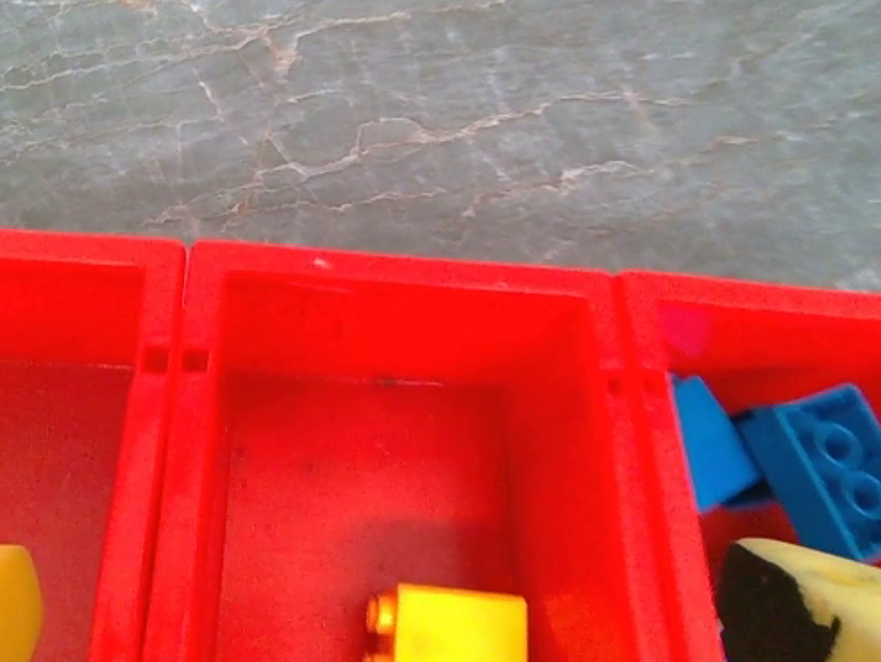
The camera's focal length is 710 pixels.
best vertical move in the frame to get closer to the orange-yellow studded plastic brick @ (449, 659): down
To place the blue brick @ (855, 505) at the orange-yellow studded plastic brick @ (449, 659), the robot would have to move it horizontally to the left in the image.
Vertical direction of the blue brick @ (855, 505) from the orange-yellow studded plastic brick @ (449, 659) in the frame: up
